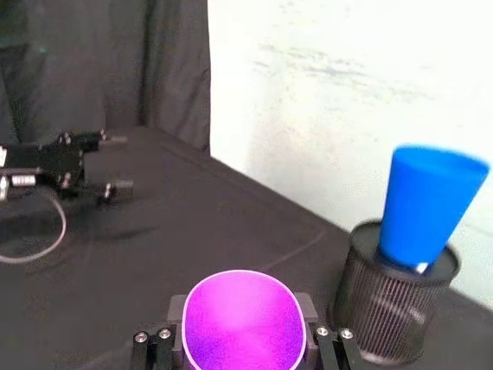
[INFO] the blue cup near (434,183) overall length: 3.9 inches
[INFO] depth order the blue cup near (434,183) vs the purple cup near (244,330) - farther: the blue cup
[INFO] the dark drape near (92,59) depth estimate: 29.7 inches
